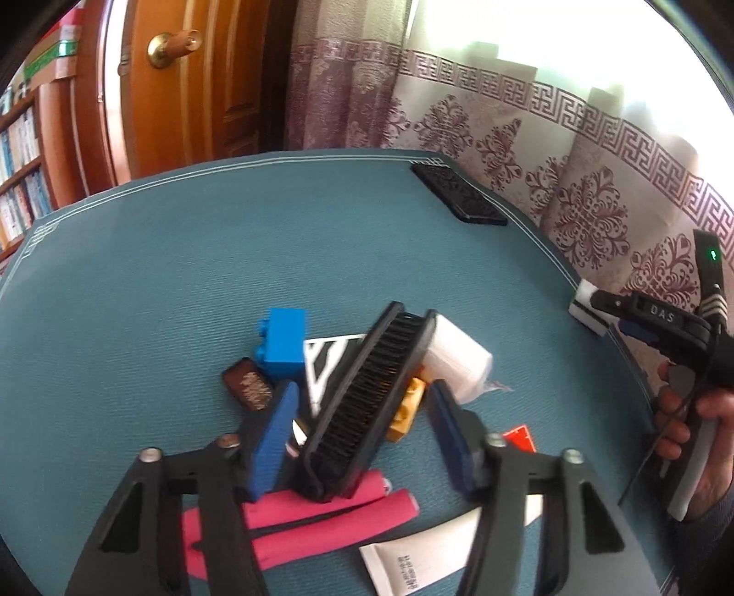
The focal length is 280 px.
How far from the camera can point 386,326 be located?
134mm

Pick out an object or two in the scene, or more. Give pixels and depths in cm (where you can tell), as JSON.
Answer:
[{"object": "blue block", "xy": [285, 342], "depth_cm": 13.0}, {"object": "yellow block", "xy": [404, 411]}, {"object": "folded pink foam roller", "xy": [336, 531], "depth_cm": 9.2}, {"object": "black brush", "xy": [367, 404], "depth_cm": 10.9}, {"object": "white tube", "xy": [422, 557]}, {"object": "brown case", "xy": [248, 383], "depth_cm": 12.5}]

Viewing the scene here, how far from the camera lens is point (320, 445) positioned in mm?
102

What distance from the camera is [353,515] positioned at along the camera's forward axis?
9.8 centimetres

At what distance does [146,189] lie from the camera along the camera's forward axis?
270mm

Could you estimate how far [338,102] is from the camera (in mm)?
418

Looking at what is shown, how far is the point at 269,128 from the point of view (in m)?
0.700

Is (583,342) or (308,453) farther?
(583,342)

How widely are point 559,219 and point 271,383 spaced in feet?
1.262

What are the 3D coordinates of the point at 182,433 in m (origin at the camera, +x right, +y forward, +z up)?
(-0.095, 0.118, -0.064)

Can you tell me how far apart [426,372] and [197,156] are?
60.8cm

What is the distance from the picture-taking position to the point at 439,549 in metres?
0.088

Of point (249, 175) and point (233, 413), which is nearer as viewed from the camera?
point (233, 413)

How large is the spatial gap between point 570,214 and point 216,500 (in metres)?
0.414

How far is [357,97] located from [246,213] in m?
0.342

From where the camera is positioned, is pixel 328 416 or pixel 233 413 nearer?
pixel 328 416

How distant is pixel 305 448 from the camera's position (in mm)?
101

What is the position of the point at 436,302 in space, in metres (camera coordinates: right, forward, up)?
(0.056, 0.206, 0.009)
